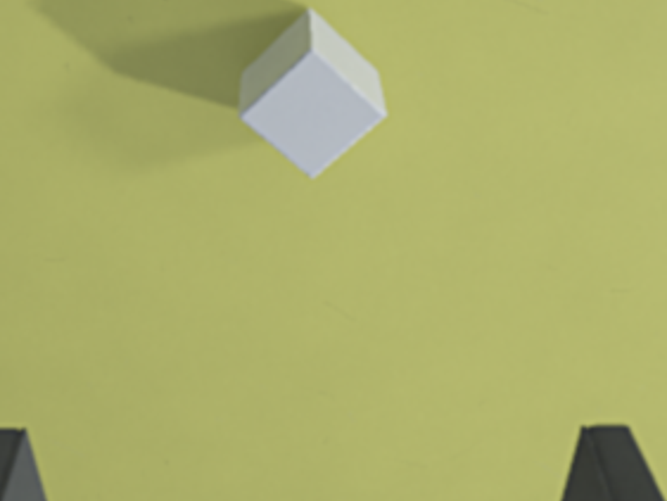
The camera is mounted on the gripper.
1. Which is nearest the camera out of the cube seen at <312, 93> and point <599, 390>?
cube seen at <312, 93>
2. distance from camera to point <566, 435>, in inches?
13.4
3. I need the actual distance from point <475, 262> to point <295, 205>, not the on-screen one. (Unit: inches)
2.5
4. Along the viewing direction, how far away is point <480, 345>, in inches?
12.2
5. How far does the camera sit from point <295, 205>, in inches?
10.6
